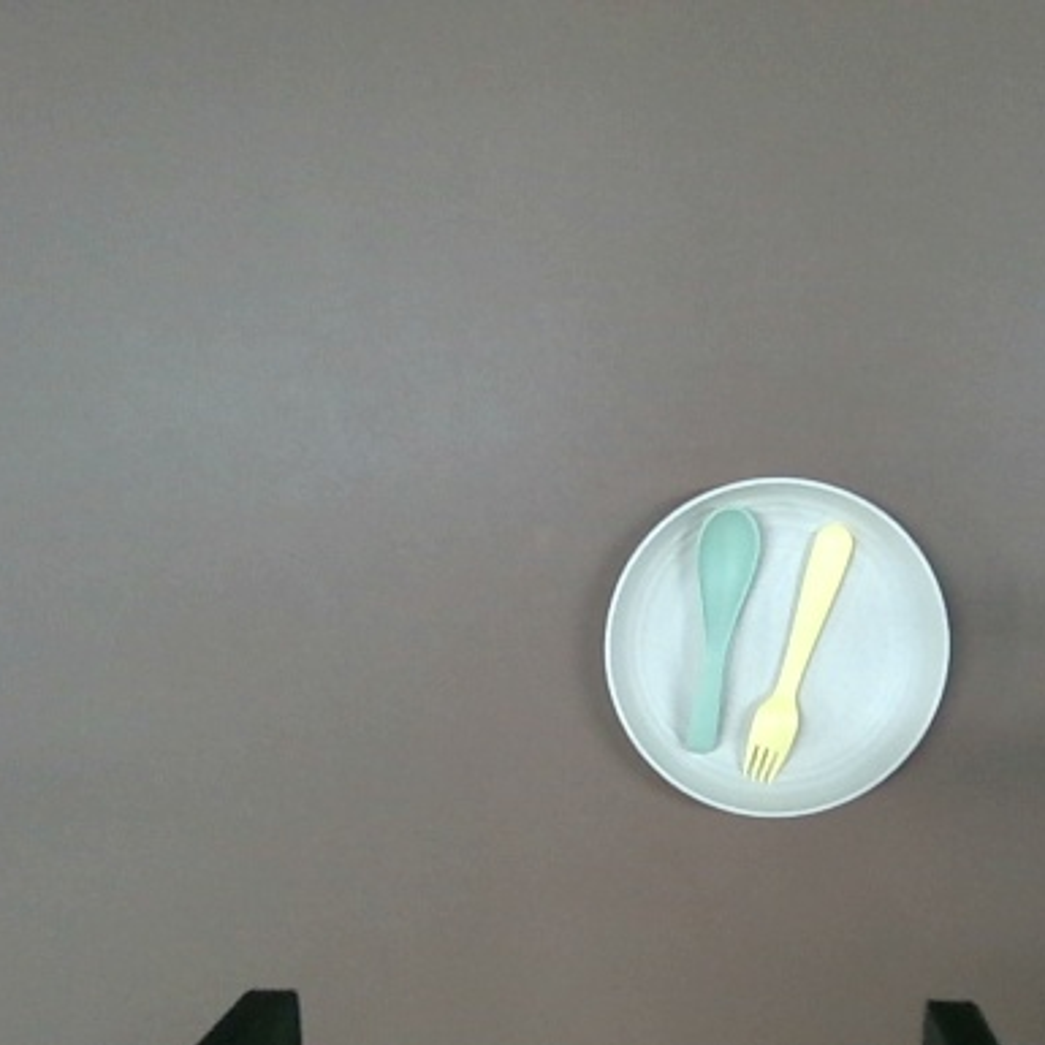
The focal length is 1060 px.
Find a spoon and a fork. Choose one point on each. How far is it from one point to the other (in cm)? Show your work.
Spoon: at (728, 536), depth ≈ 60.7 cm
Fork: at (774, 720), depth ≈ 62.7 cm
Difference in the image plane ≈ 11.1 cm
Depth difference = 62.7 − 60.7 = 2.0 cm
Distance = √(difference in the image plane² + depth difference²) = √(11.1² + 2.0²) = 11.3 cm
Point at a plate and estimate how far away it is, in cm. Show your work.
Position in the image: (878, 671)
Opposite edges: (606, 647), (948, 647)
Size in the image = 948 − 606 = 342 px
Physical size ≈ 20.0 cm
Distance = focal length × physical size ÷ size in the image = 1060 × 20.0 ÷ 342 = 62.0 cm
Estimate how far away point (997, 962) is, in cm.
66.4
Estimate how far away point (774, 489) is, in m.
0.608
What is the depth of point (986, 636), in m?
0.632
